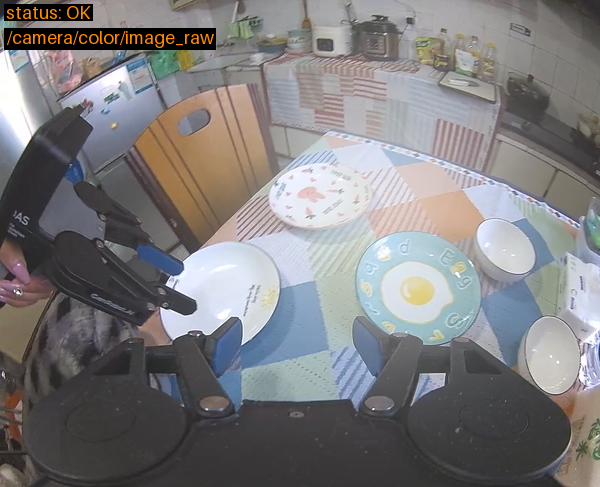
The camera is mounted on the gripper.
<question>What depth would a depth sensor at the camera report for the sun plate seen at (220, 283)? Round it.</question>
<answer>46 centimeters</answer>
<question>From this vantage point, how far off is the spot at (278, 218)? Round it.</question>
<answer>55 centimeters</answer>
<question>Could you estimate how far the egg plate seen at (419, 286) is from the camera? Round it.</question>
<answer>40 centimeters</answer>
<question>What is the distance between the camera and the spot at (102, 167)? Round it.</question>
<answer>104 centimeters</answer>
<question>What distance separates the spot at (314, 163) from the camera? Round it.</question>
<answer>65 centimeters</answer>
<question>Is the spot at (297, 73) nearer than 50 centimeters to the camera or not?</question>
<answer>No</answer>
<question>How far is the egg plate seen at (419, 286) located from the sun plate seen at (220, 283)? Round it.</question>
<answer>32 centimeters</answer>
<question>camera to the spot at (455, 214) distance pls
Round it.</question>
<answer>49 centimeters</answer>
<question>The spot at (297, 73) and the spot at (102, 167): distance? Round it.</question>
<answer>116 centimeters</answer>
